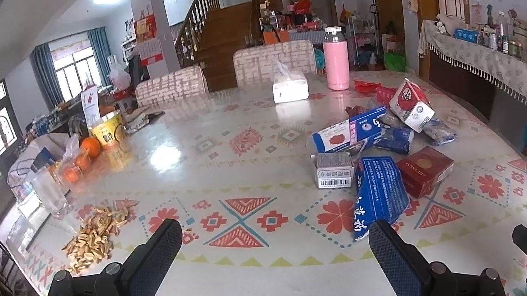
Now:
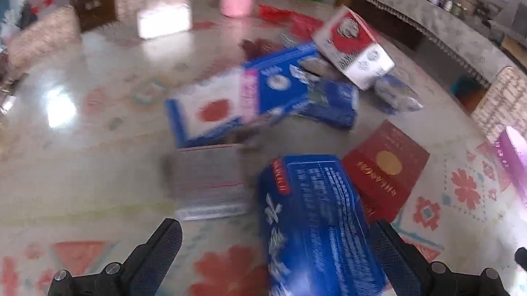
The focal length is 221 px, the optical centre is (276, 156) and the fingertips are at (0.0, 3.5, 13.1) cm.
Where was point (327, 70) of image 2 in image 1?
[395, 122]
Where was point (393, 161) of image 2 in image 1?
[427, 163]
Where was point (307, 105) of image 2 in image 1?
[382, 140]
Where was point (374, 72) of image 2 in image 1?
[422, 120]
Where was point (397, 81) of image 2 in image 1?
[438, 123]
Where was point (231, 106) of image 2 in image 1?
[344, 137]
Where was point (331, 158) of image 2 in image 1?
[387, 157]
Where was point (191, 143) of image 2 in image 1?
[326, 152]
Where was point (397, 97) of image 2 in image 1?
[434, 131]
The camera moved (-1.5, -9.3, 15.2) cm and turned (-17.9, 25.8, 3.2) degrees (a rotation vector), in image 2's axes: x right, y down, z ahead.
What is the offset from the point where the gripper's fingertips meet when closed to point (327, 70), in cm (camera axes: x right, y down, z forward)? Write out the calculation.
In image 1: (395, 122)
Lens distortion: too large to triangulate
Depth ≈ 23.3 cm
Right of the camera ≈ 5.8 cm
Down from the camera ≈ -9.8 cm
Offset = (right, down, depth) - fingertips = (5.8, -9.8, 23.3) - (0.0, 3.5, 13.1) = (5.8, -13.3, 10.2) cm
Would the fingertips close on that exact spot? no
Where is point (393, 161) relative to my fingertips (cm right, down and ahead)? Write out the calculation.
In image 1: (427, 163)
Lens distortion: too large to triangulate
Depth ≈ 15.6 cm
Right of the camera ≈ 9.2 cm
Down from the camera ≈ 0.4 cm
Offset = (right, down, depth) - fingertips = (9.2, 0.4, 15.6) - (0.0, 3.5, 13.1) = (9.2, -3.1, 2.5) cm
Would the fingertips close on that exact spot? no
